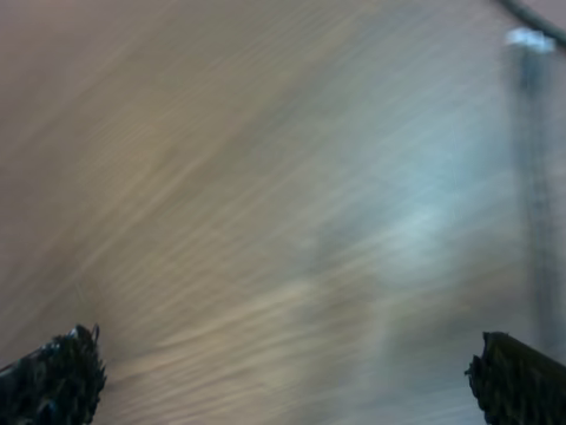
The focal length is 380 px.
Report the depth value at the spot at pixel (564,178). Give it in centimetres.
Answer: about 18.2 centimetres
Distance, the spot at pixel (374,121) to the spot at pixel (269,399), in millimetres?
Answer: about 182 millimetres
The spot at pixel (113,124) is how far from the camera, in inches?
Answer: about 12.3 inches
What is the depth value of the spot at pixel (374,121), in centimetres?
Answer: about 22.3 centimetres
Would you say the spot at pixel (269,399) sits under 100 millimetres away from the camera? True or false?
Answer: false
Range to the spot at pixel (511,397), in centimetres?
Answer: about 8.2 centimetres
